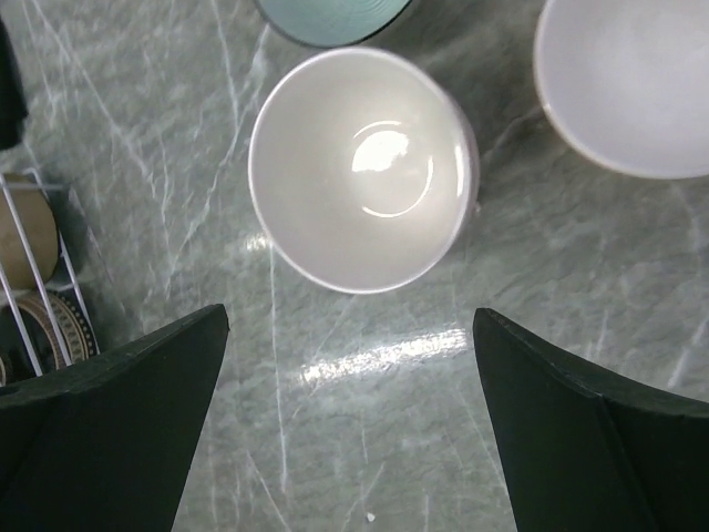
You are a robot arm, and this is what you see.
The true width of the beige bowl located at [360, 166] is 114 millimetres.
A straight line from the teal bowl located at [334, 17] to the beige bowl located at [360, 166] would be 87 millimetres long.
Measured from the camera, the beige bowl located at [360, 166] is 258 millimetres away.
